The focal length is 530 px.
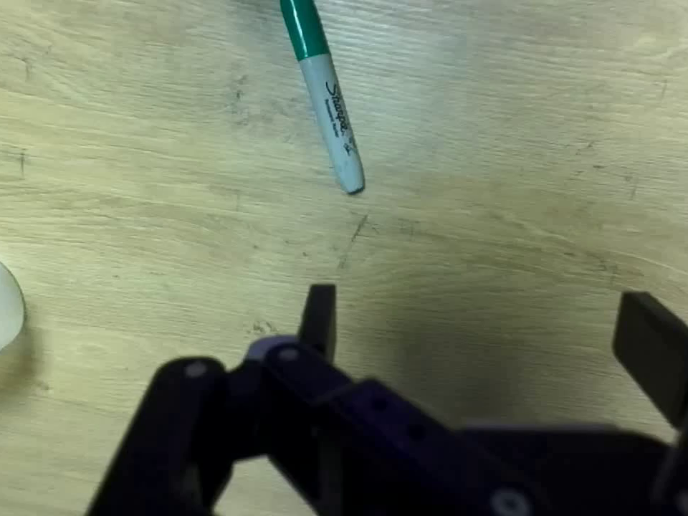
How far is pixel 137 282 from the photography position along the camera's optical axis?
0.391 meters

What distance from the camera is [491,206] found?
1.150 feet

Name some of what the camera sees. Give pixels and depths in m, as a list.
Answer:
- tabletop (120,179): 0.372 m
- marker (324,96): 0.328 m

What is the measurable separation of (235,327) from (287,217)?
9.4cm

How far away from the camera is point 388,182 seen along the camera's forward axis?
354 millimetres

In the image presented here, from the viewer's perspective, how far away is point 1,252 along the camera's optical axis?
39.5cm

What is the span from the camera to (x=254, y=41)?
1.112 ft

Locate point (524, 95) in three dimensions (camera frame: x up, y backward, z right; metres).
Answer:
(0.103, -0.330, 0.115)

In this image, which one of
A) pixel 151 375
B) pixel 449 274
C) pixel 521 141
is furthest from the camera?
pixel 151 375

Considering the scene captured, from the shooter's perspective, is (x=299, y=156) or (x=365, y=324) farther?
(x=365, y=324)

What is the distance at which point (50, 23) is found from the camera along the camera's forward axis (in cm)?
34.9

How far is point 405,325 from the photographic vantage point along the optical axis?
379mm

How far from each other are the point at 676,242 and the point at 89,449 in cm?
46.8

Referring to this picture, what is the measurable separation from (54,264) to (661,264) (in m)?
0.429

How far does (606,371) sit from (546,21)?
0.796ft

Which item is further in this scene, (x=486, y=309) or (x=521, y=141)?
(x=486, y=309)

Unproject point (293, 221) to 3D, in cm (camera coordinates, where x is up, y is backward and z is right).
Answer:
(2.5, -36.8, -3.5)

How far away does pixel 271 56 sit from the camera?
1.117 feet
